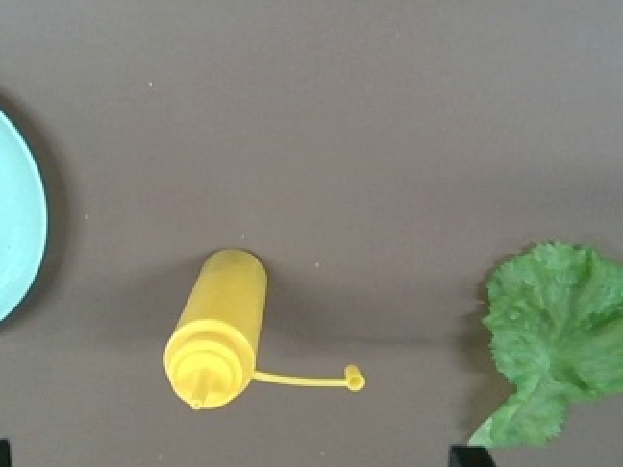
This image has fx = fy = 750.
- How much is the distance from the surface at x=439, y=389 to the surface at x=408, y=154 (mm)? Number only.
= 175
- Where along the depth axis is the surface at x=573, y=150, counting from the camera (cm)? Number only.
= 50.3
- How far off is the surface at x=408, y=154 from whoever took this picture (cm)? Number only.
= 50.1
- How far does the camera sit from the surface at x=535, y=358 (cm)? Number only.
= 52.1
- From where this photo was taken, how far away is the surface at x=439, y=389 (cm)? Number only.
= 55.0
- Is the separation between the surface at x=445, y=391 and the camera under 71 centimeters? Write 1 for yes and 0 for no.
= 1
